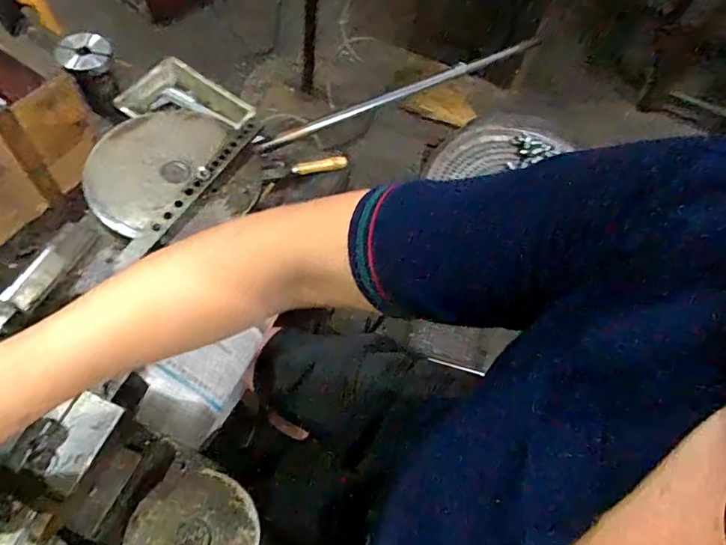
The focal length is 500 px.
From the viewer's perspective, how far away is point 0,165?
1.882ft

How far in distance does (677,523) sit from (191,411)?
52.0cm

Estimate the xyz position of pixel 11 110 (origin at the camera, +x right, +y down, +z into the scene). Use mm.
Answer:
(-391, -180, 553)

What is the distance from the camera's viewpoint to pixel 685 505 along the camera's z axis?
17.9cm

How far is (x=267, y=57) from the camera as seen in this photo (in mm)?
1855

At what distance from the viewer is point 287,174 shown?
74.4 centimetres

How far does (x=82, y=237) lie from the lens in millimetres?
540

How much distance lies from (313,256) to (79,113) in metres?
0.519

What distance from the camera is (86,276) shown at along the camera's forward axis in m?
0.544

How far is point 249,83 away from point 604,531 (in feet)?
6.607

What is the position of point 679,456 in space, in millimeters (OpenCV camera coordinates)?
(119, 69, 187)

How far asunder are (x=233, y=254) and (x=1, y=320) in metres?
0.327

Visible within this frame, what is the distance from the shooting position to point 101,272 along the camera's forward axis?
553mm

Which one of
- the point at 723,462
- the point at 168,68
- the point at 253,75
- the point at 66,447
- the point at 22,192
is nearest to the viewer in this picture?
the point at 723,462

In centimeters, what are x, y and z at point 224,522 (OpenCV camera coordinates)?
(-11.0, 19.8, 39.4)

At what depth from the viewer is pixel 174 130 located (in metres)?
0.595

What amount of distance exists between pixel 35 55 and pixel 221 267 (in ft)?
2.822

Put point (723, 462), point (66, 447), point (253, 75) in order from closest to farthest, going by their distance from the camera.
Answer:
point (723, 462) → point (66, 447) → point (253, 75)

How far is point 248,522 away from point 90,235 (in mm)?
350

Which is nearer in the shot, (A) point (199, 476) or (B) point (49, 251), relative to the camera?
(A) point (199, 476)

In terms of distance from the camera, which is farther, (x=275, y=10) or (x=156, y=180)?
(x=275, y=10)

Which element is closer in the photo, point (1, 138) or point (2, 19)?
point (1, 138)

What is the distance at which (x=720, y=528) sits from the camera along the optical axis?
0.561ft
